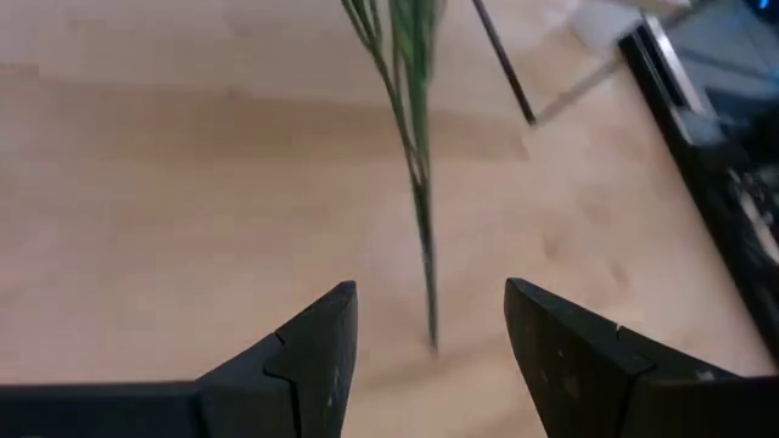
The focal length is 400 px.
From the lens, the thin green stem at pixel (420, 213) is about 297 millimeters away.
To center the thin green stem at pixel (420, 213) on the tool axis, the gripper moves 10 millimeters right and 39 millimeters down.
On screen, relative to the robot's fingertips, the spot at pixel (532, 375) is lower.
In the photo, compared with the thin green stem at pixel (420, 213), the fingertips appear lower.
